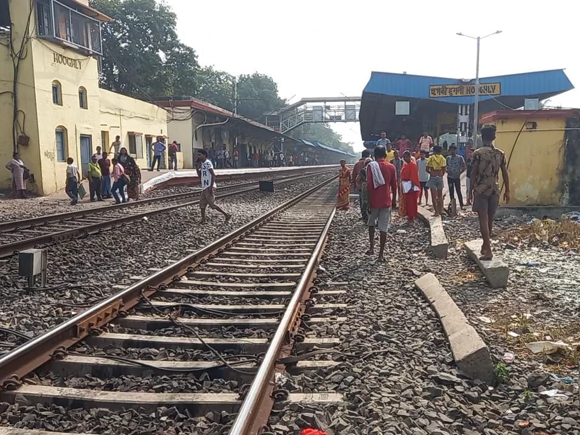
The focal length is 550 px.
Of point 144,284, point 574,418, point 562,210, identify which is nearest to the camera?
point 574,418

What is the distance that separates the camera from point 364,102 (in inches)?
1449

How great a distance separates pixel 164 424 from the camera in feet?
10.3

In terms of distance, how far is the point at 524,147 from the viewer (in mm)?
12835

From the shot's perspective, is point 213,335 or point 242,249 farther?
point 242,249

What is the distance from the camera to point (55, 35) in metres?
21.2

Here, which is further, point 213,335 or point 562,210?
point 562,210

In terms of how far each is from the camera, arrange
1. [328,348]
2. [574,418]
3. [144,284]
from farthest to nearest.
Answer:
[144,284] > [328,348] > [574,418]

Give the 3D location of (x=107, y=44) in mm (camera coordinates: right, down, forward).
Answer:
(-15111, -14357, 45523)

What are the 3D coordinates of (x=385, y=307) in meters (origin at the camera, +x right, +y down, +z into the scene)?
(0.96, 0.91, 5.57)

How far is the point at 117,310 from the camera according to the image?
5.10 m

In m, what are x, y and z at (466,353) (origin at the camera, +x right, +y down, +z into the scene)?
(1.24, 0.96, 3.91)

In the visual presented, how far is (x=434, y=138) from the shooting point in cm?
4189

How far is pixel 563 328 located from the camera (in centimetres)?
489

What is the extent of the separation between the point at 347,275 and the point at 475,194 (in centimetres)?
199

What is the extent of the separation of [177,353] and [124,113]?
26.8 m

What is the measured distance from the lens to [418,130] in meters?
43.2

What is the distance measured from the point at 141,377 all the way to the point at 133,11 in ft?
156

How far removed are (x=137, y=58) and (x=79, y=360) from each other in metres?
45.7

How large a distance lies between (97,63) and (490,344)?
976 inches

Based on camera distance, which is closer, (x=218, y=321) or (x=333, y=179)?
(x=218, y=321)

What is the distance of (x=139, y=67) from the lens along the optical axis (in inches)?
1809

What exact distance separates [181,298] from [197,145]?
3495 centimetres
